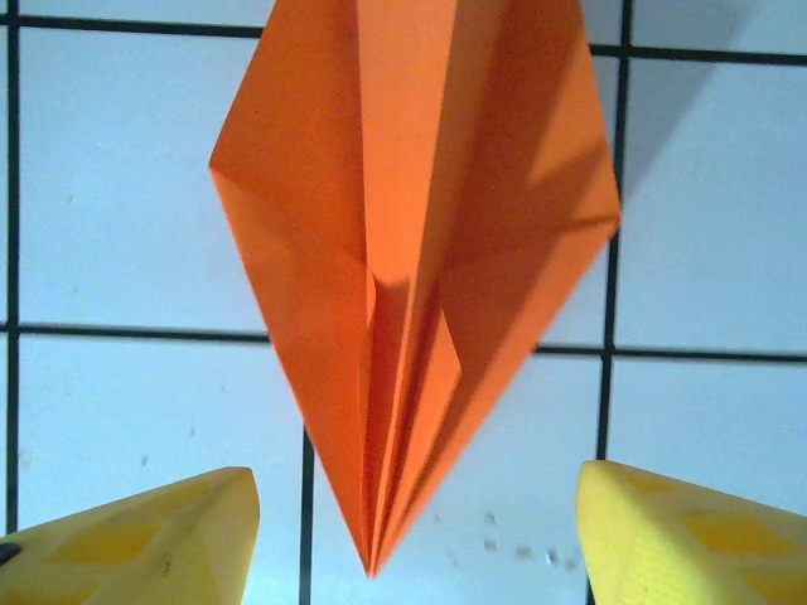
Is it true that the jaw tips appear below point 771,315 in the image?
Yes.
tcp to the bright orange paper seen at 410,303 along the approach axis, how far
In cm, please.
Estimated 5.4 centimeters.
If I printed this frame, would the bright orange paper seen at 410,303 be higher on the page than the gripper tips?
Yes.
